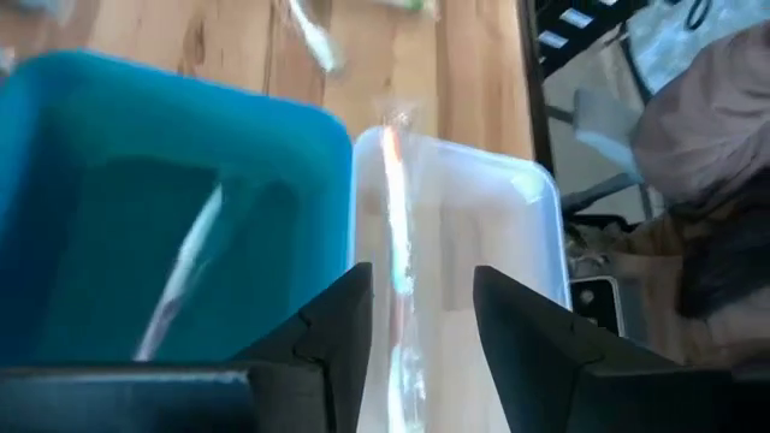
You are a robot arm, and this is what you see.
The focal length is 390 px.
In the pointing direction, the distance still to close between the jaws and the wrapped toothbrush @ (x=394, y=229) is 7.5 cm.
